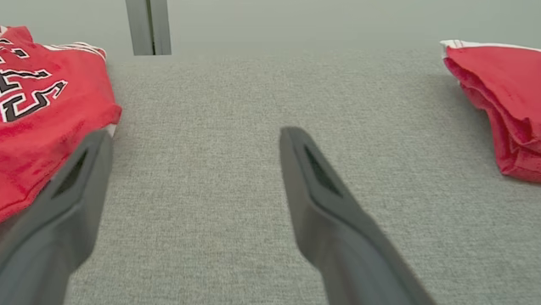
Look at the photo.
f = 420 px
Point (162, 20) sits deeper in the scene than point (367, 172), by 43.7 cm.
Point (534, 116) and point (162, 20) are 61.3 cm apart.
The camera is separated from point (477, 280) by 25.1 cm.
